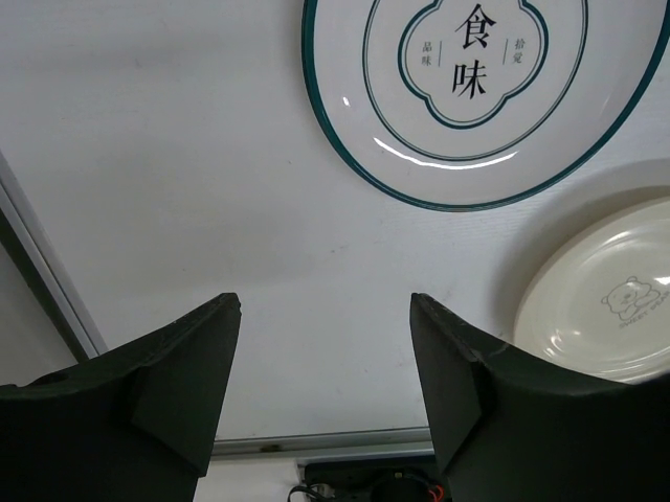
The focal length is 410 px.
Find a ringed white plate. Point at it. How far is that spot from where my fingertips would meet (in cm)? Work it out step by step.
Where the fingertips would meet: pixel (321, 301), depth: about 14.9 cm
Ringed white plate: pixel (471, 93), depth: about 23.1 cm
Forward = object depth - fingertip depth = 23.1 - 14.9 = 8.2 cm
Right of the fingertips: about 8.1 cm
Down from the fingertips: about -10.9 cm
Total distance = sqrt(forward^2 + right^2 + down^2) = sqrt(8.2^2 + 8.1^2 + (-10.9)^2) = 15.9 cm
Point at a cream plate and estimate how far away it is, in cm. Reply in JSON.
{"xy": [612, 303], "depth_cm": 31.3}
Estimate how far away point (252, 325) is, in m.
0.325
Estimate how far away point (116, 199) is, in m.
0.266
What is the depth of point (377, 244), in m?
0.287
